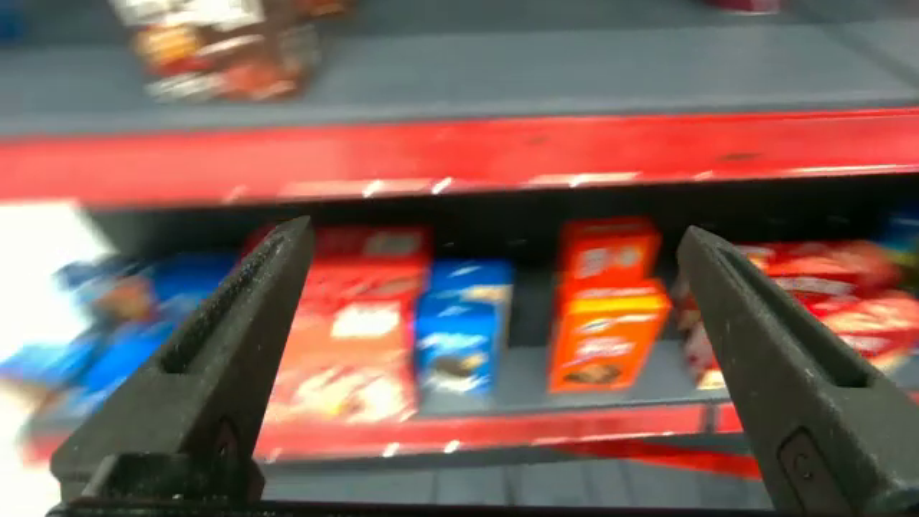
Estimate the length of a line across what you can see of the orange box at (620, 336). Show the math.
Real span ≈ 10.6 cm
Edges: (557, 336), (656, 336)
Span in the image = 656 - 557 = 99 px
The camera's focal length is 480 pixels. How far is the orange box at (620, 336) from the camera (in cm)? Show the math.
Distance from the camera = focal length × real span / span in the image = 480 × 10.6 / 99 = 51.4 cm
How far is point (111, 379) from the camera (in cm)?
59.1
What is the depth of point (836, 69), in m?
0.310
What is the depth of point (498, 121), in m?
0.274
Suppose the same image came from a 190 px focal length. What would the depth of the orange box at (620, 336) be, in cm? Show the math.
Distance from the camera = focal length × real span / span in the image = 190 × 10.6 / 99 = 20.3 cm
